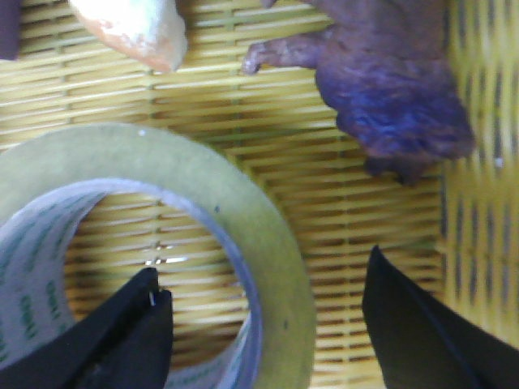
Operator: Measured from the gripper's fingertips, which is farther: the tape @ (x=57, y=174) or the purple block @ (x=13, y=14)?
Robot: purple block
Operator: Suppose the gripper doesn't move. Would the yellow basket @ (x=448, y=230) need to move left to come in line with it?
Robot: Yes
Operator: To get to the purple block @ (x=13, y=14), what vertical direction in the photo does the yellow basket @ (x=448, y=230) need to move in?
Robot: up
